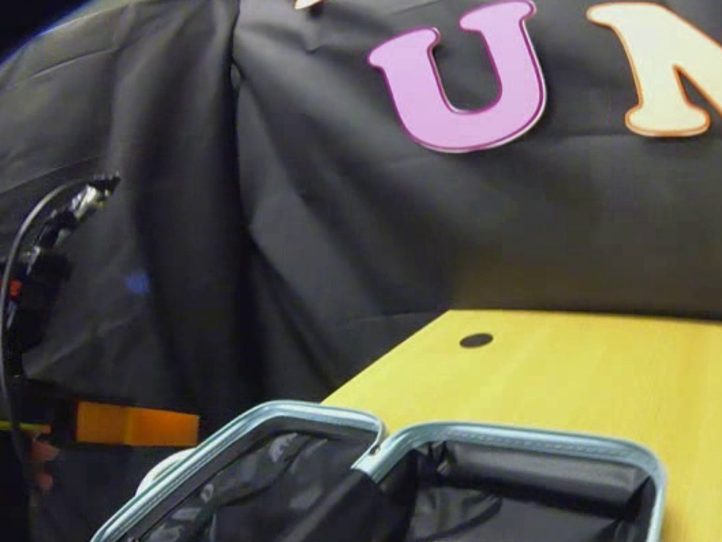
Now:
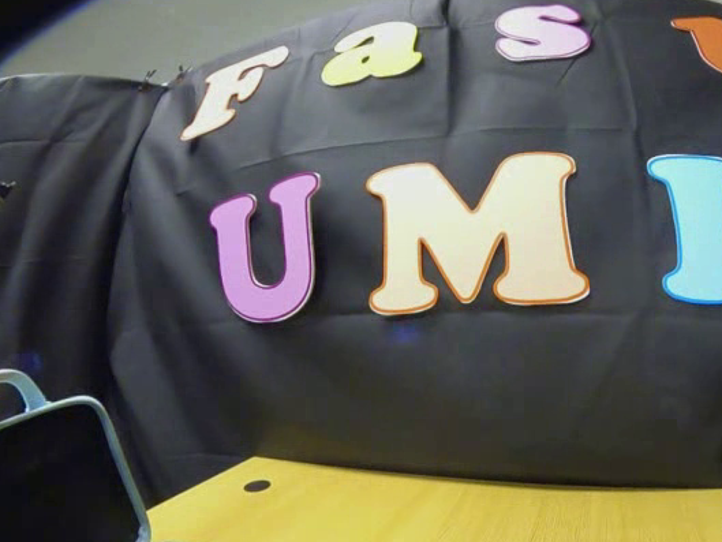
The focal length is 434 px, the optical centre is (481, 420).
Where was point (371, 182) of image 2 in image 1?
[593, 12]
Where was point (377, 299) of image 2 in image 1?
[635, 119]
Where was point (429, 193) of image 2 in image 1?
[668, 27]
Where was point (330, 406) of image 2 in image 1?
[581, 249]
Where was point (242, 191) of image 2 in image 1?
[412, 28]
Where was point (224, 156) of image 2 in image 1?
[368, 7]
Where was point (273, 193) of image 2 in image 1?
[465, 21]
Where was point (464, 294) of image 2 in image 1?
out of view
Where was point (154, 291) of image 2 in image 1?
[303, 148]
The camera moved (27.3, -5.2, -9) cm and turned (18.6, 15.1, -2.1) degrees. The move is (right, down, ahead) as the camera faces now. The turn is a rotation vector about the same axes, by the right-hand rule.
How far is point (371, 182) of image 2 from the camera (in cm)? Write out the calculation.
Same point in image 1: (593, 12)
Lens distortion: too large to triangulate
Estimated depth ≈ 65.2 cm
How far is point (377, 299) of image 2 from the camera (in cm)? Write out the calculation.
Same point in image 1: (635, 119)
Lens distortion: too large to triangulate
Estimated depth ≈ 71.2 cm
